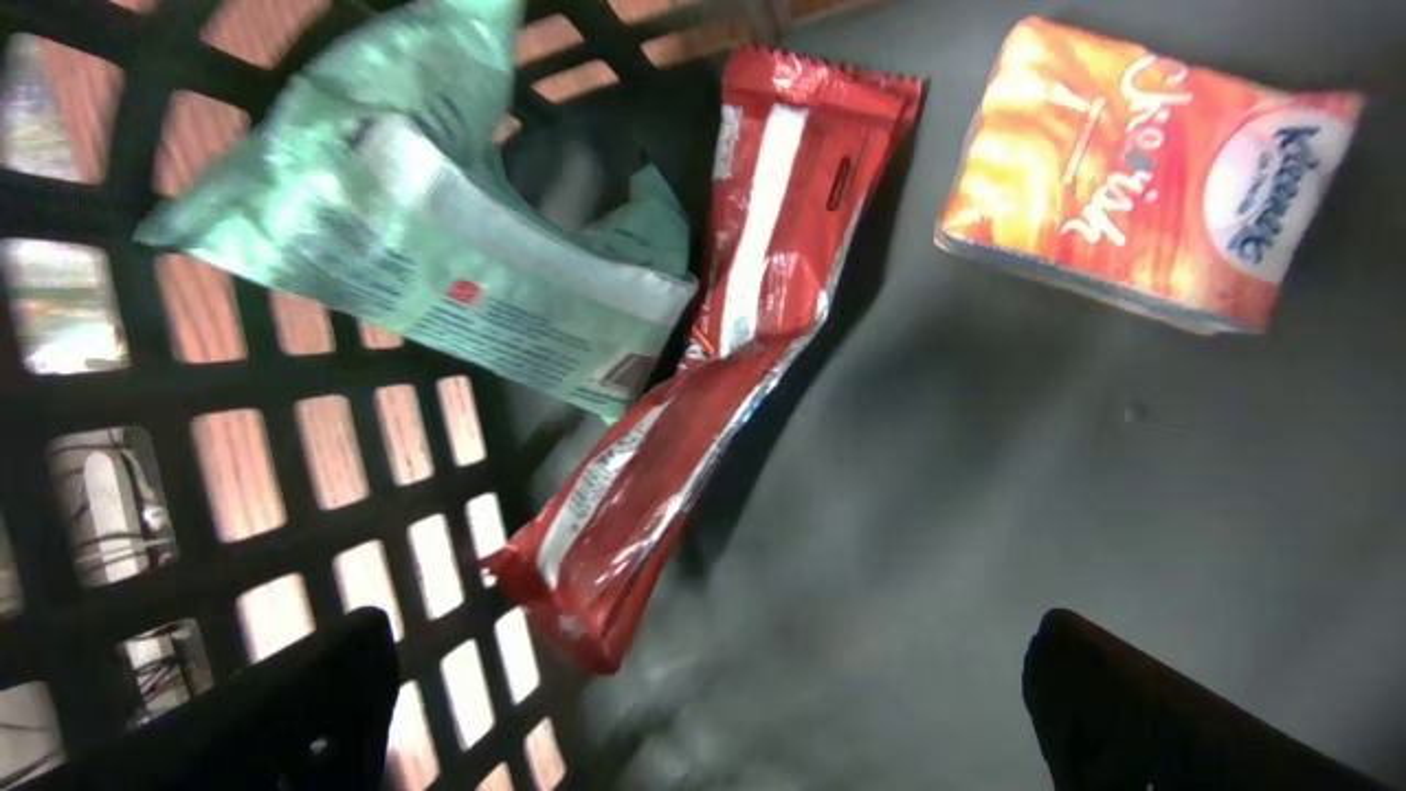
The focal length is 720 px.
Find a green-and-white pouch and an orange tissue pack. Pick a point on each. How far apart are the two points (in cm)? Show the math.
Green-and-white pouch: at (440, 220), depth: about 13.1 cm
Orange tissue pack: at (1152, 176), depth: about 15.4 cm
Difference in the image plane: about 14.7 cm
Depth difference = 15.4 - 13.1 = 2.3 cm
Straight-line distance = sqrt(difference in the image plane^2 + depth difference^2) = sqrt(14.7^2 + 2.3^2) = 14.9 cm
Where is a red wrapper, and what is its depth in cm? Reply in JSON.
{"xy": [704, 374], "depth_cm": 18.4}
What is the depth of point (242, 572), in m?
0.138
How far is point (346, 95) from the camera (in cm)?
12.9
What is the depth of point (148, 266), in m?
0.130
